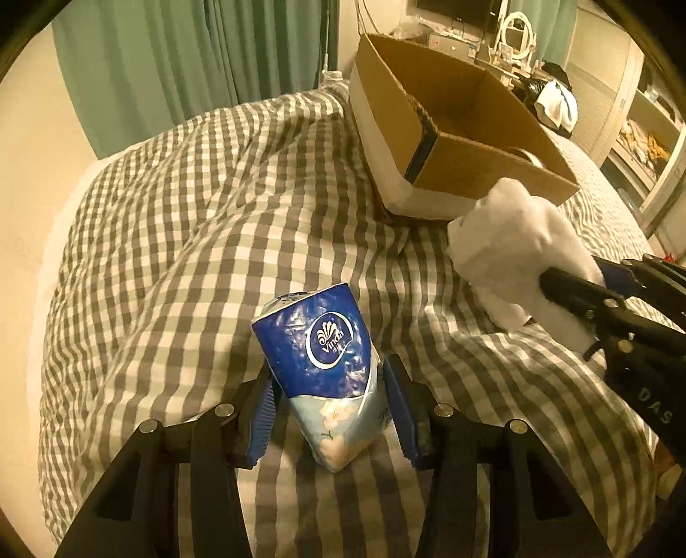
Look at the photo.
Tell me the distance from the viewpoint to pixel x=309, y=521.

7.7 centimetres.

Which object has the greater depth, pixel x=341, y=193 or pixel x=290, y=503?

Pixel x=341, y=193.

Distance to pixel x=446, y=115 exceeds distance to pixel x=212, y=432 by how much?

23.6 centimetres.

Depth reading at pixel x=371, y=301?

19.5 centimetres.

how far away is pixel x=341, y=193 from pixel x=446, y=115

25.6 centimetres.

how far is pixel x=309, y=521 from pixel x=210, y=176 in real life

31.0 centimetres.

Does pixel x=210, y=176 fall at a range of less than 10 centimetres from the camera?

No.

